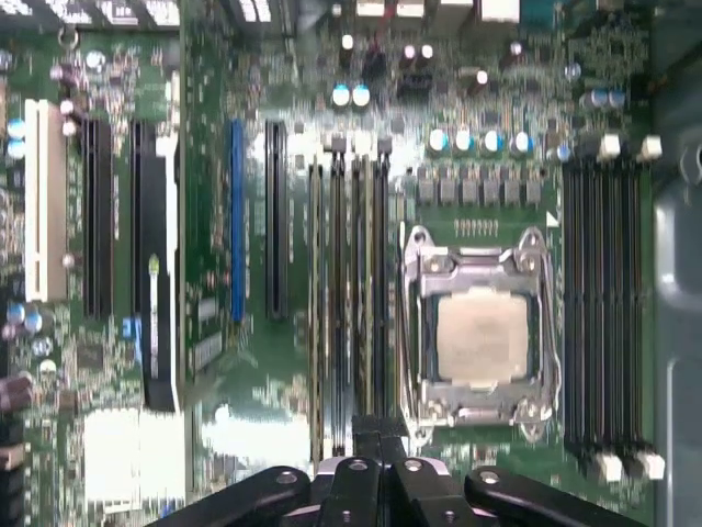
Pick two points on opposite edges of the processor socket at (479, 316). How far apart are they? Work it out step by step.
Physical size: about 8.3 cm
Endpoints: (478, 422), (480, 248)
Size in pixels = sqrt((480 - 478)^2 + (422 - 248)^2) = 174 px
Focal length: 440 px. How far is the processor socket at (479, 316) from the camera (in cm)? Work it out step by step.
Depth = focal length * physical size / size in pixels = 440 * 8.3 / 174 = 21.0 cm
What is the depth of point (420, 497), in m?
0.093
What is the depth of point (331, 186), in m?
0.204
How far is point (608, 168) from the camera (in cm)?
20.3
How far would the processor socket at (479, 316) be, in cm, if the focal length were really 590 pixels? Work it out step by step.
Depth = focal length * physical size / size in pixels = 590 * 8.3 / 174 = 28.1 cm
